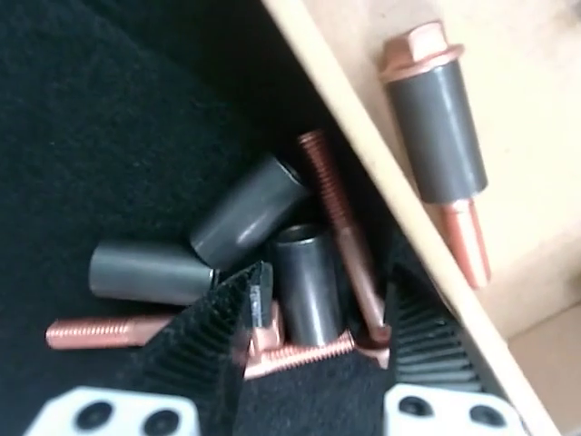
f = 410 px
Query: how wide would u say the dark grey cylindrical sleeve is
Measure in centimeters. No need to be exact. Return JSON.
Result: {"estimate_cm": 2}
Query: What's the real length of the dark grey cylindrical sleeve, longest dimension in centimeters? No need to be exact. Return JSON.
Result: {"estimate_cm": 4}
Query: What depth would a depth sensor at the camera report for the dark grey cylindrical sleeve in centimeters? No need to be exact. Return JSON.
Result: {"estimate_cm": 13}
